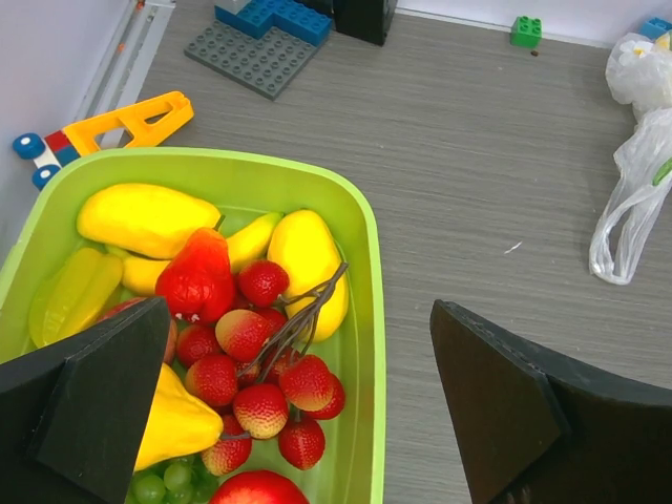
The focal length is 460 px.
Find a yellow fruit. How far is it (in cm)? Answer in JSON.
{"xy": [141, 217], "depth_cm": 38.5}
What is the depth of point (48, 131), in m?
0.494
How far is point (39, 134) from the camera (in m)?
0.480
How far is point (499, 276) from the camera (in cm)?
45.0
